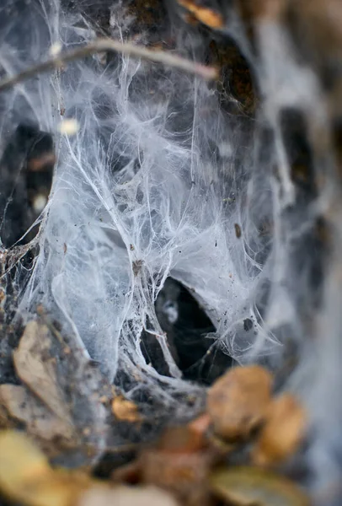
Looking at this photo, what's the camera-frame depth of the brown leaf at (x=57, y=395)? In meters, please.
0.215 meters.
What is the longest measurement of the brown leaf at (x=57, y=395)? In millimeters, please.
43 millimeters.
